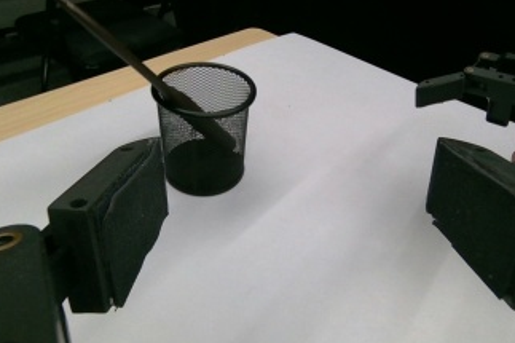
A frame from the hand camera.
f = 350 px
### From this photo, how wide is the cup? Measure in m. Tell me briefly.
Roughly 0.075 m.

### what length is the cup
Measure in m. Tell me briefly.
0.127 m.

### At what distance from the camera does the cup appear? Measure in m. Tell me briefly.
Somewhere near 0.285 m.

